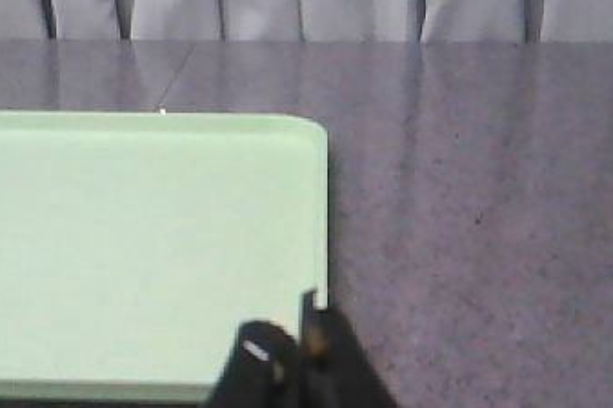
distance from fingertips to the light-green tray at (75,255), in cm? Just the number. 28.7
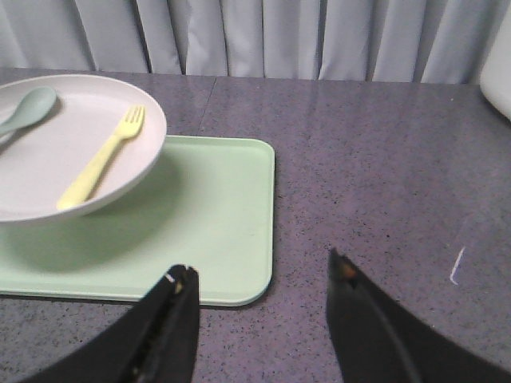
distance from fingertips to the yellow fork, in cm? Just the number. 30.0
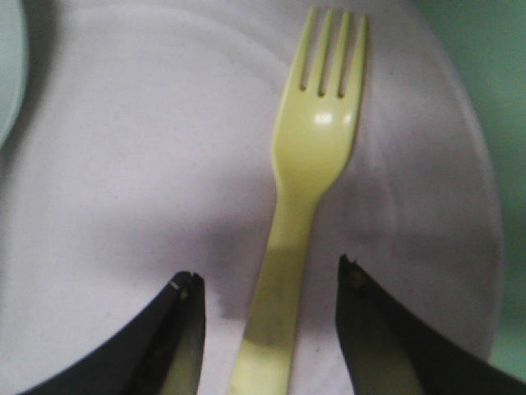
distance from fingertips to the small yellow plastic fork, in cm? Just the number. 6.0
